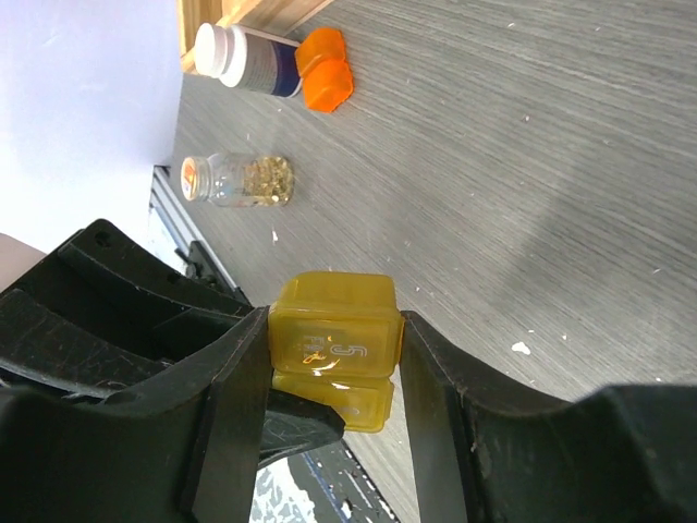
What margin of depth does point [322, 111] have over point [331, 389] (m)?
0.219 metres

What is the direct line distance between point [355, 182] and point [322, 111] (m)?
0.069 metres

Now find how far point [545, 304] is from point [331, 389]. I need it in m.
0.152 metres

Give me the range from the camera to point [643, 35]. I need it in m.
0.192 metres

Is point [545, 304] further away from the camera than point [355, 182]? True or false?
false

